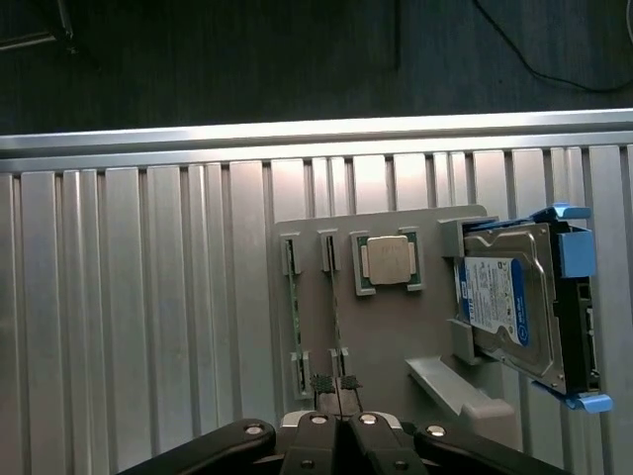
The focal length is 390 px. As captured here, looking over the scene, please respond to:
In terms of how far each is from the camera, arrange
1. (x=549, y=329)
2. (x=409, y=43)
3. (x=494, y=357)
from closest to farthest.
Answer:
(x=549, y=329) → (x=494, y=357) → (x=409, y=43)

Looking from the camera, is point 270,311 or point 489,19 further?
point 489,19

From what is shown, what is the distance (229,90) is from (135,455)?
1.116 meters

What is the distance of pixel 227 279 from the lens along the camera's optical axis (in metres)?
0.372

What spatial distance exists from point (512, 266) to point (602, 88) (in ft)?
4.753

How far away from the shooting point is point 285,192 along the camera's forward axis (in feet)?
1.236

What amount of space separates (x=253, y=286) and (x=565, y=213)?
259 mm

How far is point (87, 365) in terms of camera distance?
0.364 m

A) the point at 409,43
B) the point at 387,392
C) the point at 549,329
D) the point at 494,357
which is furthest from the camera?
the point at 409,43

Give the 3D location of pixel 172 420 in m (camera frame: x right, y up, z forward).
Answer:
(-0.135, -0.168, 0.364)

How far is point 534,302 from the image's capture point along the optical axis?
0.797 ft

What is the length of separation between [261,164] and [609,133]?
1.160ft

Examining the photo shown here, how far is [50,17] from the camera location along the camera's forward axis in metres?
1.042

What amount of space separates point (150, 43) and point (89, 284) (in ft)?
3.761

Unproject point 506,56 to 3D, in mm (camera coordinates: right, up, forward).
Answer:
(644, 624, 1298)

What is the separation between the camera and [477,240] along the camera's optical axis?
31.3 cm

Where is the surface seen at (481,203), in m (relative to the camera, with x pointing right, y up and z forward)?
(0.163, 0.038, 0.382)

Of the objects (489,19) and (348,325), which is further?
(489,19)

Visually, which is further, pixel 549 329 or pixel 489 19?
pixel 489 19

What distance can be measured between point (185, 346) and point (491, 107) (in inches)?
50.40

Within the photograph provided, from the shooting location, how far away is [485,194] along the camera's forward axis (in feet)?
1.257

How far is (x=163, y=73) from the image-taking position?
48.46 inches

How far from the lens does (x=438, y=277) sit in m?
0.371
